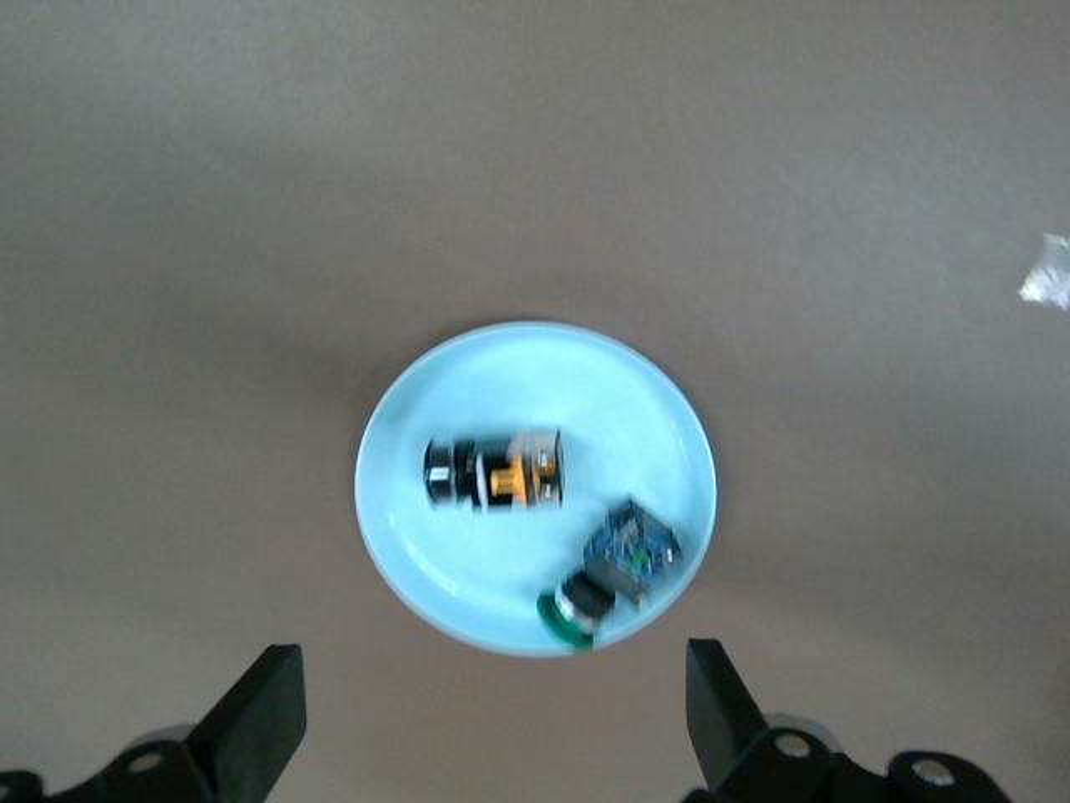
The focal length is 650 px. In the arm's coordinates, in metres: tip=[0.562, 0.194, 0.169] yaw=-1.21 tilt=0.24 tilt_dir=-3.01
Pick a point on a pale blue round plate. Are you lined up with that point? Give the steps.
Pale blue round plate: at (473, 569)
Going straight down, the gripper lands at: (538, 418)
Offset right in the picture ≈ -0.038 m
Offset up in the picture ≈ -0.088 m
Picture right, in the arm's axes = (cos(yaw), sin(yaw)) = (cos(-1.21), sin(-1.21)) = (0.353, -0.936)
Picture up, in the arm's axes = (-sin(yaw), cos(yaw)) = (0.936, 0.353)
Move = offset right × picture right + offset up × picture up = -0.038 × (0.353, -0.936) + (-0.088) × (0.936, 0.353) = (-0.096, 0.005) m
Goal = tip + move = (0.562, 0.194) + (-0.096, 0.005) = (0.466, 0.199) m
Distance to move = √((-0.096)² + 0.005²) = 0.096 m
Lined up (within 0.02 m)? 0.096 ≥ 0.02, so no
